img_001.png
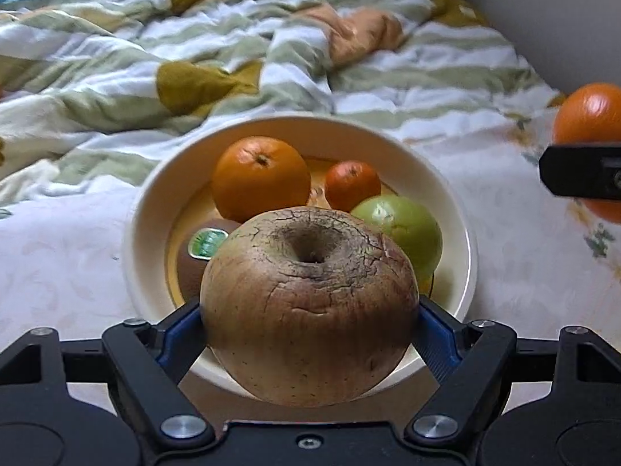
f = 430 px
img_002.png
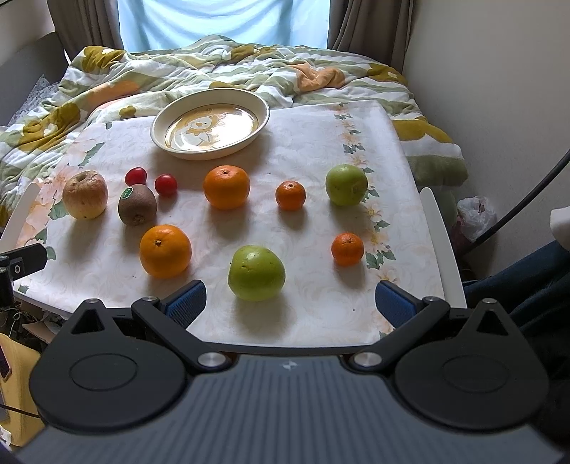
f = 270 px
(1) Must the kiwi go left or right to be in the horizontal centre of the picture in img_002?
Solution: right
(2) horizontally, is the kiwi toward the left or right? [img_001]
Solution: left
